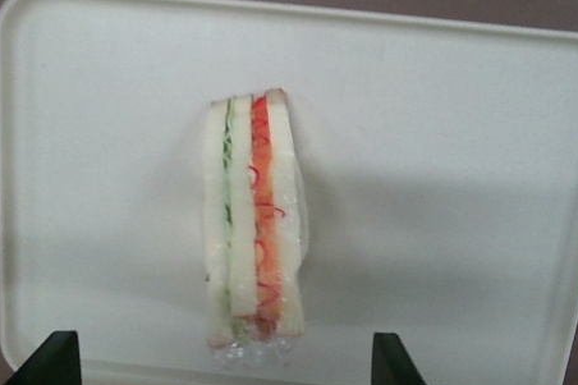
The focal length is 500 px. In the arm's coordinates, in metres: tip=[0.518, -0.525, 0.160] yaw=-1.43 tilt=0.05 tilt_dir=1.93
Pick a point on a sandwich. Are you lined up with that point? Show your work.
Sandwich: pixel (255, 227)
Spot straight below the gripper: (249, 257)
Error right in the image ≈ 0.003 m
Error up in the image ≈ 0.013 m
Image right, in the arm's axes = (cos(yaw), sin(yaw)) = (cos(-1.43), sin(-1.43)) = (0.140, -0.990)
Image up, in the arm's axes = (-sin(yaw), cos(yaw)) = (0.990, 0.140)
Move = error right × image right + error up × image up = 0.003 × (0.140, -0.990) + 0.013 × (0.990, 0.140) = (0.013, -0.001) m
Goal = tip + move = (0.518, -0.525) + (0.013, -0.001) = (0.531, -0.526) m
Distance to move = √(0.013² + (-0.001)²) = 0.013 m
Lined up (within 0.02 m)? 0.013 < 0.02, so yes
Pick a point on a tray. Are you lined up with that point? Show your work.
Tray: pixel (454, 188)
Spot straight below the gripper: (249, 257)
Error right in the image ≈ 0.125 m
Error up in the image ≈ 0.020 m
Image right, in the arm's axes = (cos(yaw), sin(yaw)) = (cos(-1.43), sin(-1.43)) = (0.140, -0.990)
Image up, in the arm's axes = (-sin(yaw), cos(yaw)) = (0.990, 0.140)
Move = error right × image right + error up × image up = 0.125 × (0.140, -0.990) + 0.020 × (0.990, 0.140) = (0.037, -0.121) m
Goal = tip + move = (0.518, -0.525) + (0.037, -0.121) = (0.555, -0.646) m
Distance to move = √(0.037² + (-0.121)²) = 0.127 m
Lined up (within 0.02 m)? 0.127 ≥ 0.02, so no
